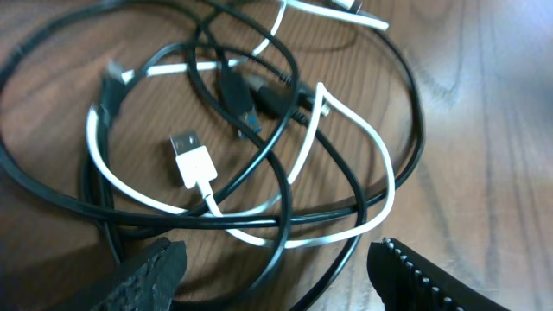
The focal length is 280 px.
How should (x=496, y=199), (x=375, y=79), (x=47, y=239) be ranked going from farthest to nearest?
(x=375, y=79)
(x=496, y=199)
(x=47, y=239)

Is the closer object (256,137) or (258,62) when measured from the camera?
(256,137)

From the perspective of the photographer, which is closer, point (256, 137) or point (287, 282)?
point (287, 282)

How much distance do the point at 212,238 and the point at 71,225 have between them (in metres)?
0.056

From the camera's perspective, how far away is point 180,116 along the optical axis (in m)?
0.149

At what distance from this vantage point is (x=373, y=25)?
0.748ft

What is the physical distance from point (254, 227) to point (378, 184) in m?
0.077

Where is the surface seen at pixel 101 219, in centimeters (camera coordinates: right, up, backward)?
(-7.1, -2.6, -11.1)

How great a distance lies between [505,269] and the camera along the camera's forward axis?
0.149 meters

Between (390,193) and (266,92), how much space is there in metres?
0.088

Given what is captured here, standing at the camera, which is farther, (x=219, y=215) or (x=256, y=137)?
(x=256, y=137)

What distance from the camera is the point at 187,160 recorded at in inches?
4.56

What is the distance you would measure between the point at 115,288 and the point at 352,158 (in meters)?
0.130

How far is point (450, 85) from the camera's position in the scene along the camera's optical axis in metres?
0.223

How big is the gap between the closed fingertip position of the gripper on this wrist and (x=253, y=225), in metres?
0.026

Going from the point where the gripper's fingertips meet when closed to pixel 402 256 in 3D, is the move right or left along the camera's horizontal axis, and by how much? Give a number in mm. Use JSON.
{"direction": "right", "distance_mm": 37}

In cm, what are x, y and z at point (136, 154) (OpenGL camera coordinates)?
(-6.8, 0.1, -13.3)

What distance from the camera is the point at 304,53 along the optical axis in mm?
199

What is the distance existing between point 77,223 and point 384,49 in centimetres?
23.2

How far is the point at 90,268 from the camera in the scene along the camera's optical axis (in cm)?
10.6

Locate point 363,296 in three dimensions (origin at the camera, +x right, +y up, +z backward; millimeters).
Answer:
(38, -63, -124)

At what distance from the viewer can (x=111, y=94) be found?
0.138 meters

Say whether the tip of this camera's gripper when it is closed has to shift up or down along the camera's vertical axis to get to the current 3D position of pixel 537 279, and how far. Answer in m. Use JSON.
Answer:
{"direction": "down", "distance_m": 0.033}

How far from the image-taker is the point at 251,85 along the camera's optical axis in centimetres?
16.5

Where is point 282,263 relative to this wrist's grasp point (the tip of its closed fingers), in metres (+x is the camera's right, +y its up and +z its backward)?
(0.002, -0.014, -0.028)

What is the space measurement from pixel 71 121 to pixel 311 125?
0.391ft

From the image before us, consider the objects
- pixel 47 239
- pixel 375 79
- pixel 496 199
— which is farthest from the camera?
pixel 375 79
